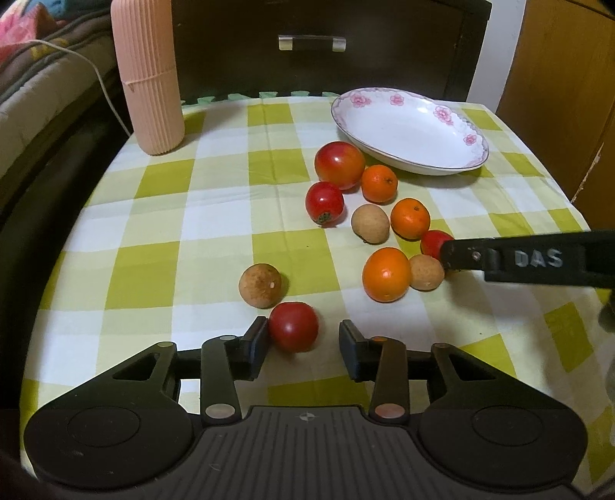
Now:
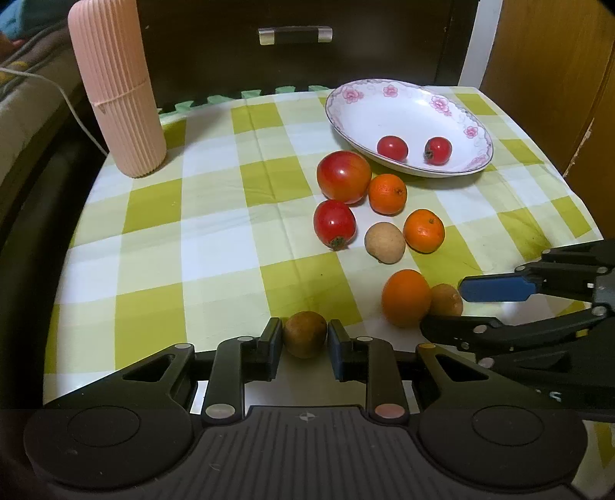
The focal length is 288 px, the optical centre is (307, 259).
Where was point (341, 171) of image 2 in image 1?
[336, 158]
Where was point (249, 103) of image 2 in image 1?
[265, 102]
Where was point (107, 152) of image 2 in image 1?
[130, 133]
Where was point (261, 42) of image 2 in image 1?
[280, 47]
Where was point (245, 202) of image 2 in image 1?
[247, 181]
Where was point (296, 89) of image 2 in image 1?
[310, 94]
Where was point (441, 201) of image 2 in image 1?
[433, 198]
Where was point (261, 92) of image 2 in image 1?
[278, 94]
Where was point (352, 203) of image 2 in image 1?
[345, 189]
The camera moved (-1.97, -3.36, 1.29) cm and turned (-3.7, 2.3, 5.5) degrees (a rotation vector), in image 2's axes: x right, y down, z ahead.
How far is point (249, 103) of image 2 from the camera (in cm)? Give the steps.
Match in image 1: (265, 102)
Lens distortion: too large to triangulate
Depth by eye: about 31.7 cm
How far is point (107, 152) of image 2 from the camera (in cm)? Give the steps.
Match in image 1: (130, 133)
Lens distortion: too large to triangulate
Depth by eye: about 27.1 cm
